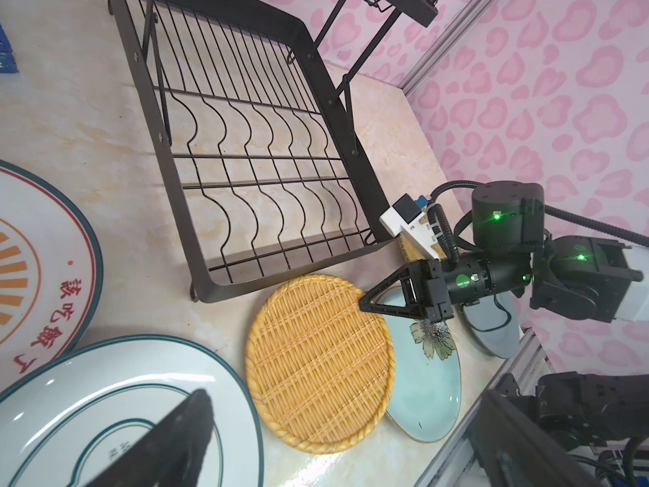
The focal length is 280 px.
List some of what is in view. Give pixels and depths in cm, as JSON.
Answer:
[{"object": "yellow woven plate", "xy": [320, 363], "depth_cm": 32.4}]

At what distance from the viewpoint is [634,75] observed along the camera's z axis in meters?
0.51

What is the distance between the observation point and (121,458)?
0.07 metres

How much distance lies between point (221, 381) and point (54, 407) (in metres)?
0.12

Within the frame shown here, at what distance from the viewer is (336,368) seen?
1.084 ft

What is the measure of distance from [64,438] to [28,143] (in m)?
0.24

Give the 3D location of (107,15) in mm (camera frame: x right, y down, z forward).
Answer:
(-275, -272, 377)

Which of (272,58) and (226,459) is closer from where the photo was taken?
(226,459)

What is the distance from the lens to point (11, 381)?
0.21m

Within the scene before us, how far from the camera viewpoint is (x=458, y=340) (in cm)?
50.5

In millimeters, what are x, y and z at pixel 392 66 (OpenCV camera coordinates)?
(192, -459, 772)

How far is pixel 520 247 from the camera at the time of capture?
0.962 ft

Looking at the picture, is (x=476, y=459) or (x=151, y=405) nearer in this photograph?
(x=151, y=405)

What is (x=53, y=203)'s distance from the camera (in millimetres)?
252

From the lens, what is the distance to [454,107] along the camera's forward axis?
77.2 centimetres

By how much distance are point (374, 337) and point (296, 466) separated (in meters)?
0.16

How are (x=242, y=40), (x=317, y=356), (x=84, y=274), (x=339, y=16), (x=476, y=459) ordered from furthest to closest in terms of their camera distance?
(x=339, y=16), (x=242, y=40), (x=476, y=459), (x=317, y=356), (x=84, y=274)

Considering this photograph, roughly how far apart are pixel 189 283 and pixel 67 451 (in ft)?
0.47
